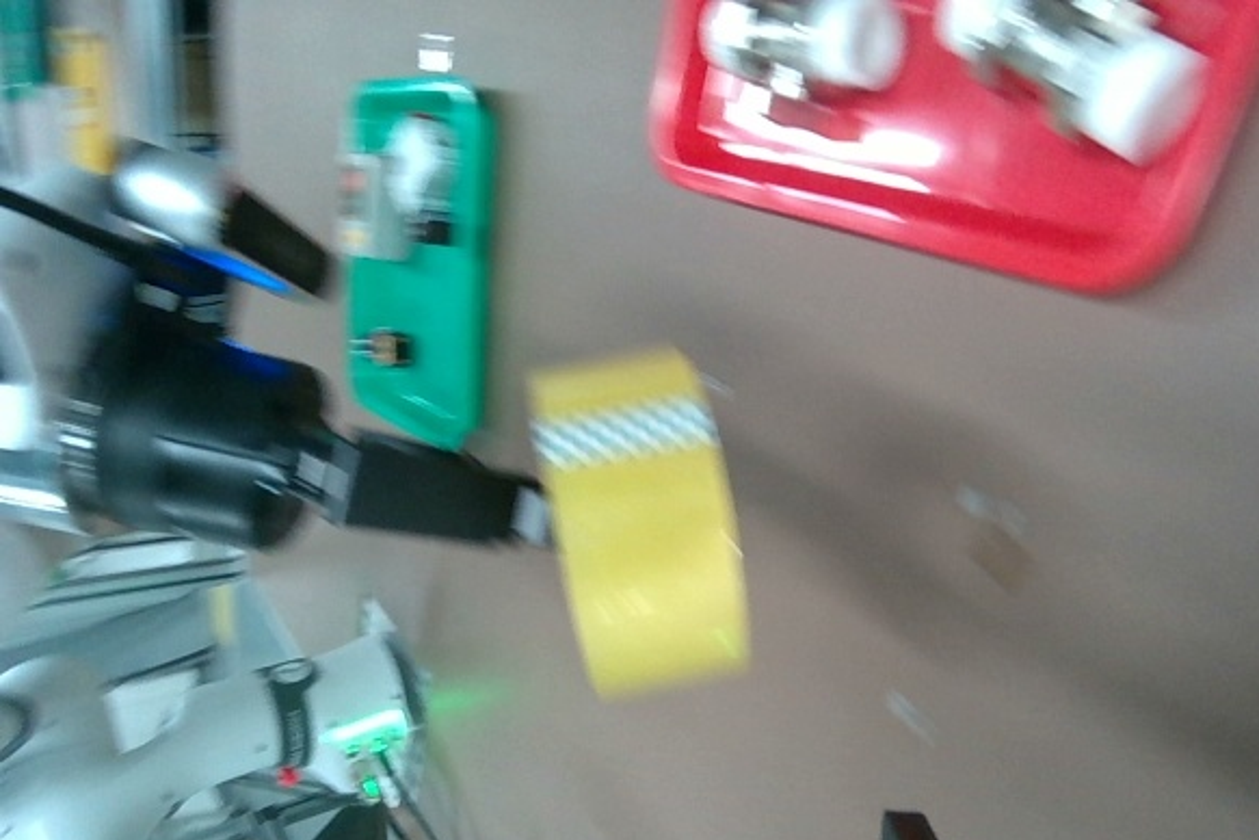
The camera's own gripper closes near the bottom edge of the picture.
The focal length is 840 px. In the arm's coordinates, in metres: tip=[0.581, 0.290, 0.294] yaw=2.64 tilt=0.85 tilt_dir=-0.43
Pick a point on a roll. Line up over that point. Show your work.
Roll: at (639, 522)
Spot straight below the gripper: (1180, 575)
Offset right in the image ≈ -0.085 m
Offset up in the image ≈ 0.042 m
Image right, in the arm's axes = (cos(yaw), sin(yaw)) = (cos(2.64), sin(2.64)) = (-0.877, 0.481)
Image up, in the arm's axes = (-sin(yaw), cos(yaw)) = (-0.481, -0.877)
Move = offset right × image right + offset up × image up = -0.085 × (-0.877, 0.481) + 0.042 × (-0.481, -0.877) = (0.054, -0.078) m
Goal = tip + move = (0.581, 0.290) + (0.054, -0.078) = (0.635, 0.212) m
Length of the move = √(0.054² + (-0.078)²) = 0.095 m
Lined up already (within 0.02 m)? 0.095 ≥ 0.02, so no
